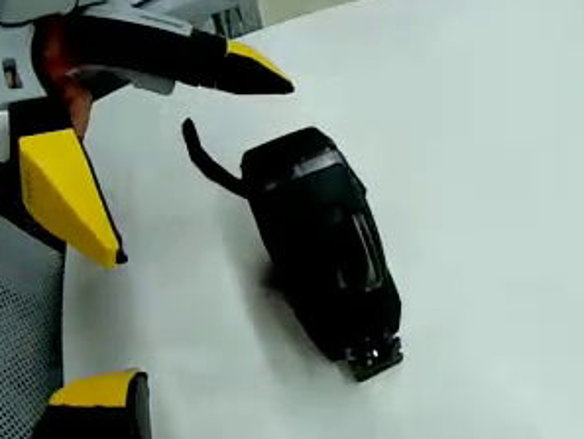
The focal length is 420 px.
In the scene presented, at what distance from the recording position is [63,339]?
0.789 feet

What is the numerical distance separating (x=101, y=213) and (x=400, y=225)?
0.170 metres

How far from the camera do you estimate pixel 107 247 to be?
0.392 ft

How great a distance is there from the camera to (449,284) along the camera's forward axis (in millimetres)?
203

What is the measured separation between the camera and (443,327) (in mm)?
188

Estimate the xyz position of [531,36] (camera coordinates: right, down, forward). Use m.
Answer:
(0.254, -0.200, 0.364)

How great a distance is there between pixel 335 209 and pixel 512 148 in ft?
0.567

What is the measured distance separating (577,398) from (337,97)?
0.295 meters

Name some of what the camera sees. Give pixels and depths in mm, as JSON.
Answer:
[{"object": "tape measure", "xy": [323, 247], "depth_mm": 163}]

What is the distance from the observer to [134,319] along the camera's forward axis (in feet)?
0.782

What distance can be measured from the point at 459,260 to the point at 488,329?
4.5cm

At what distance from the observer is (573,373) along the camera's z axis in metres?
0.150

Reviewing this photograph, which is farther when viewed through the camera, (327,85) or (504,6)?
(504,6)

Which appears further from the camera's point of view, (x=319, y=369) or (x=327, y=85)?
(x=327, y=85)

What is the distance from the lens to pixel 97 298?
0.846 ft

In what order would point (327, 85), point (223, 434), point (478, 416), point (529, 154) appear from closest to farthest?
1. point (478, 416)
2. point (223, 434)
3. point (529, 154)
4. point (327, 85)

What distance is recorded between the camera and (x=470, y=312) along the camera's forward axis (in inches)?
7.44

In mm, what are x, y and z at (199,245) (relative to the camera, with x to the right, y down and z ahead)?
(-61, 17, 268)
